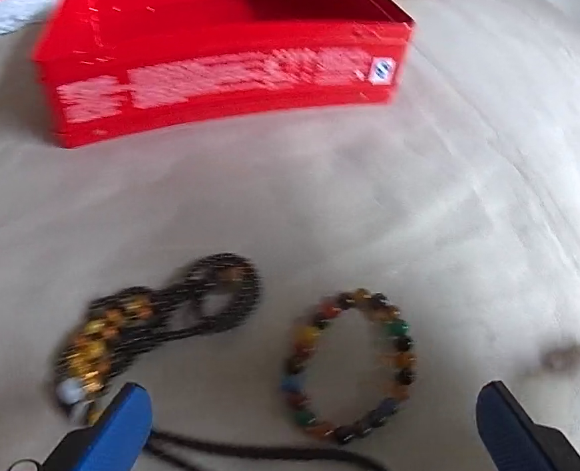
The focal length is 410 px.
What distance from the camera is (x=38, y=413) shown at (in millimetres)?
143

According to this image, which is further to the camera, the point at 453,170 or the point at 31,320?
the point at 453,170

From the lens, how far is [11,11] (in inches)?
14.05

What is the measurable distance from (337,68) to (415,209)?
111mm

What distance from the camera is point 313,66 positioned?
25.4 centimetres

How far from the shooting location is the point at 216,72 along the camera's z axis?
0.238 metres

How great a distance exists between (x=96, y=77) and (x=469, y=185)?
0.242 metres

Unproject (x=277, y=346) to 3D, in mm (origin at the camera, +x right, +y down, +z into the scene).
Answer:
(-6, 48, 175)

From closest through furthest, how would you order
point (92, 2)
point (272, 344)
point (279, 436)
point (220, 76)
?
point (279, 436) < point (272, 344) < point (220, 76) < point (92, 2)

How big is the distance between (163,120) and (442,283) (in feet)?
0.647

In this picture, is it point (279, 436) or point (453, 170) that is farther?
point (453, 170)

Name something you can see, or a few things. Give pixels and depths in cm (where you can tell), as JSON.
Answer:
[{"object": "open red box", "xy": [218, 64], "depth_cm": 23.4}, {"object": "multicoloured bead bracelet", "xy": [397, 344]}]

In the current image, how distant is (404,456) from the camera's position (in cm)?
14.8

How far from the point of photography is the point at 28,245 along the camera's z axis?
19.4cm

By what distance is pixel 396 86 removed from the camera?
1.026 ft

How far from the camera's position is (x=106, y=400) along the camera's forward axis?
0.499ft

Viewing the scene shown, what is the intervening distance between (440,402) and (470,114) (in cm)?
23.8

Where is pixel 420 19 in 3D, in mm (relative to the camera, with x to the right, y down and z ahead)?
(148, -259, 419)
